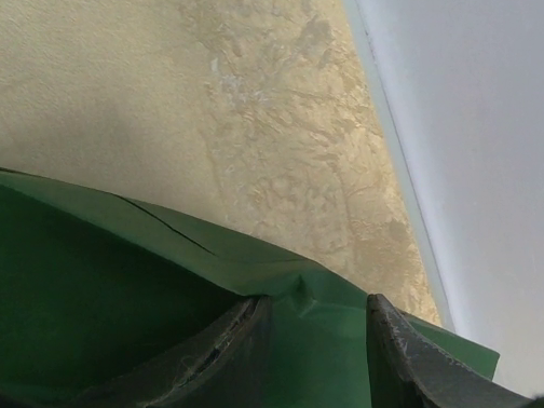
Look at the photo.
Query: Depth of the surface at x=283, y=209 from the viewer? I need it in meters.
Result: The surface at x=283, y=209 sits about 0.237 m away.
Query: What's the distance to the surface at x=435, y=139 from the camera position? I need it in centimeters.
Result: Depth: 28.2 cm.
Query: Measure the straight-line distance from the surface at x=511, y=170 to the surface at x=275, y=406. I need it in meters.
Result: approx 0.184 m
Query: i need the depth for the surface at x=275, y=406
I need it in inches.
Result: It's 6.3 in away.
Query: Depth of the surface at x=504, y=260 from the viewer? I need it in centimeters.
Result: It's roughly 28.8 cm from the lens.
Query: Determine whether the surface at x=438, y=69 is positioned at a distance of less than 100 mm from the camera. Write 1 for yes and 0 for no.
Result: 0
